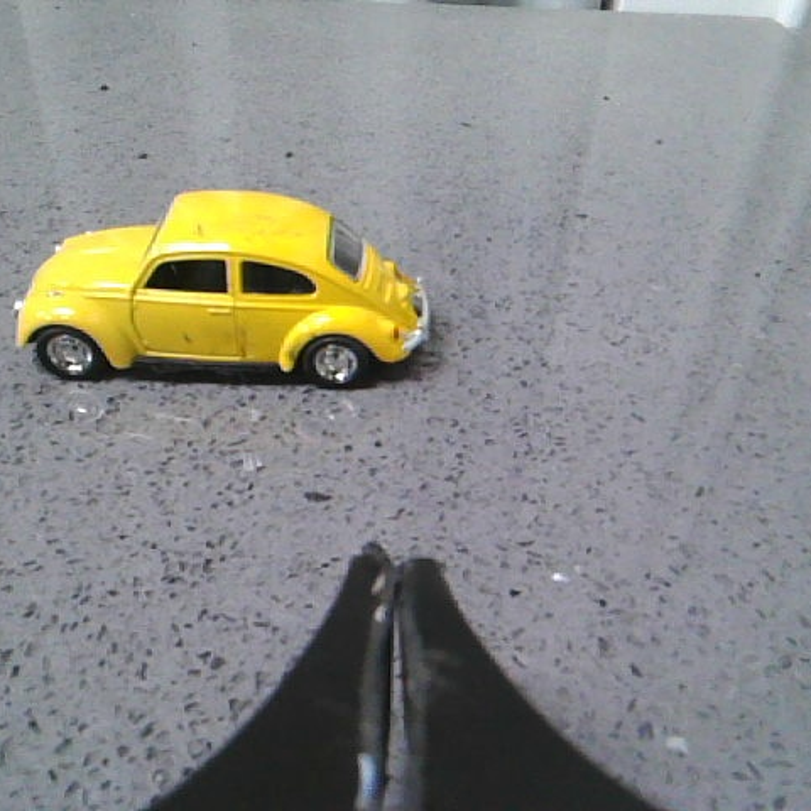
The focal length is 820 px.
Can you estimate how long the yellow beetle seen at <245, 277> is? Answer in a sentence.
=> The real-world length of the yellow beetle seen at <245, 277> comes to approximately 4.2 in.
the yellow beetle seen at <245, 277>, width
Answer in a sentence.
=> The span of the yellow beetle seen at <245, 277> from edge to edge is 1.8 in.
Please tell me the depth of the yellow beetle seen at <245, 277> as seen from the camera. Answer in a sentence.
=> The scene depth at the yellow beetle seen at <245, 277> is 8.2 in.
